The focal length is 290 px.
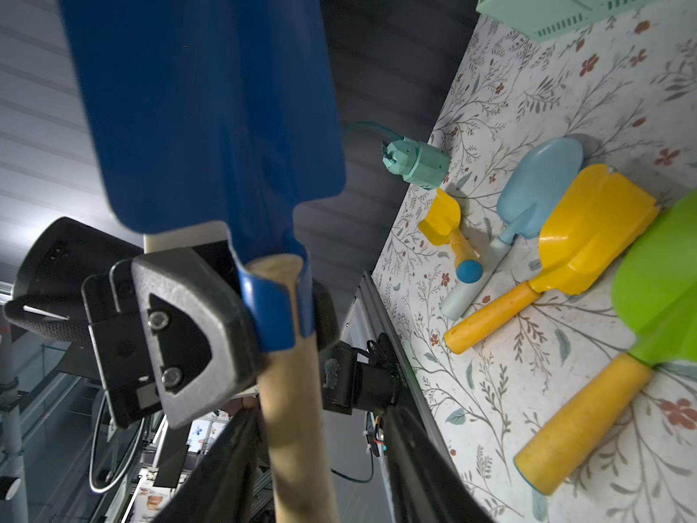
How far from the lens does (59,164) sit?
51.2cm

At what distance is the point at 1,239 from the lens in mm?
548

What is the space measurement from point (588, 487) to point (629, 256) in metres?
0.147

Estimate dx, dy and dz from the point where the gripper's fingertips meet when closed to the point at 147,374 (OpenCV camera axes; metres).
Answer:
(-0.082, -0.002, 0.029)

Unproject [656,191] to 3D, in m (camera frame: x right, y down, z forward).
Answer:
(0.210, -0.045, 0.220)

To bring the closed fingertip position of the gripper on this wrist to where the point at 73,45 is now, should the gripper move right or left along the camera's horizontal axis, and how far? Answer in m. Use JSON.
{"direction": "left", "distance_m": 0.051}

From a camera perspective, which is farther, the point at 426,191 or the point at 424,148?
the point at 426,191

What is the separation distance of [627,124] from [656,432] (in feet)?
0.668

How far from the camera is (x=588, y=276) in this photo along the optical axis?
9.21 inches

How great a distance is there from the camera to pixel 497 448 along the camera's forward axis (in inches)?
10.91

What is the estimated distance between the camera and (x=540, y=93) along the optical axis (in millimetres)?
337

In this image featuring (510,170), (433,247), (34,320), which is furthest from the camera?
(433,247)

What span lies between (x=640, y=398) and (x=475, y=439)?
5.64 inches

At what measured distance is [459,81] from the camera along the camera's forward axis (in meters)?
0.511

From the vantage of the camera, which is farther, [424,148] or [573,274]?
[424,148]

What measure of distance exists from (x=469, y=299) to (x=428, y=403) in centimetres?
13.6

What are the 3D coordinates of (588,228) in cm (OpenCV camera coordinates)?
(17.7, -2.3, 23.3)

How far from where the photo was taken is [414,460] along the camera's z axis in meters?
0.076

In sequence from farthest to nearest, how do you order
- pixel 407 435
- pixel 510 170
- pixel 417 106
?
pixel 417 106 → pixel 510 170 → pixel 407 435

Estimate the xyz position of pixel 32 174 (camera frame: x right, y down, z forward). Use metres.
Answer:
(-0.611, -0.156, 0.512)

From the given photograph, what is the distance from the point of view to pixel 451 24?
1.749 ft

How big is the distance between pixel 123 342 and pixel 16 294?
9.6 centimetres

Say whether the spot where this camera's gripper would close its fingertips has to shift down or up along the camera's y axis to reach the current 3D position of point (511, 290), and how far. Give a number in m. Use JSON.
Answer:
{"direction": "up", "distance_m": 0.024}

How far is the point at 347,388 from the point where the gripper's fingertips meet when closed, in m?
0.334

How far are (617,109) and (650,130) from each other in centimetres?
3.6

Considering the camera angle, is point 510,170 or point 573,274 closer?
point 573,274

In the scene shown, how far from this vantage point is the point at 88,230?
167 mm
